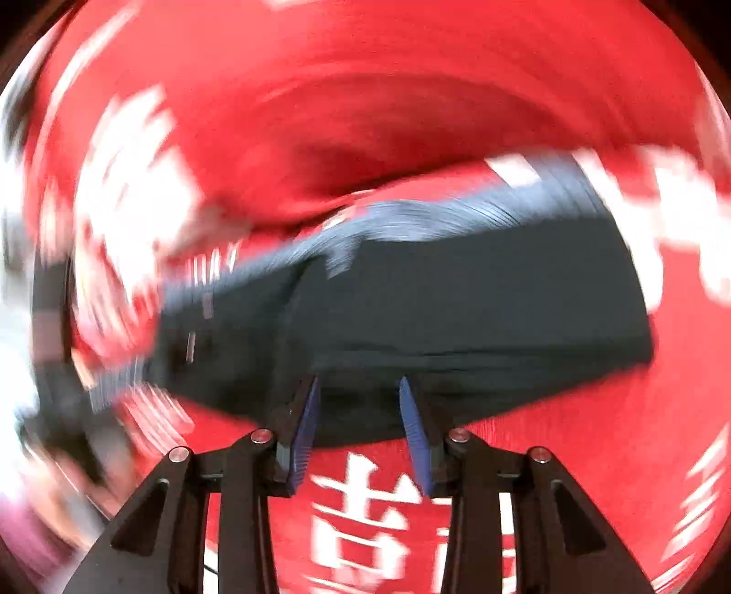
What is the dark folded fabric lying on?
A red surface with white markings

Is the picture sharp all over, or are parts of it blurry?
Parts are blurry, especially toward the edges

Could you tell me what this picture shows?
Two dark gripper fingers reach toward a piece of dark folded fabric, which looks like clothing, on a red surface with white characters and markings.

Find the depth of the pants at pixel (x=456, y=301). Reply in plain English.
20.8cm or so.

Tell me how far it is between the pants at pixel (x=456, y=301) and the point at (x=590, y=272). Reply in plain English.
12.0cm or so.

